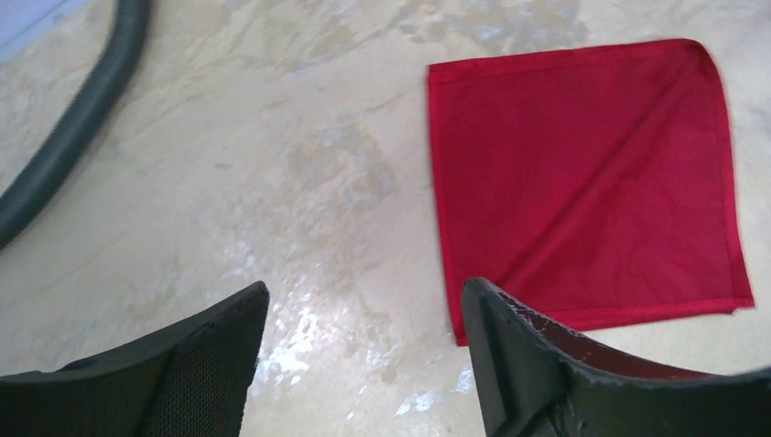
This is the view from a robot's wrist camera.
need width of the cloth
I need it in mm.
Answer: 259
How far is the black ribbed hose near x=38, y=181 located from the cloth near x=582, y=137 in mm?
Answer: 437
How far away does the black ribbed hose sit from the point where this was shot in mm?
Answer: 296
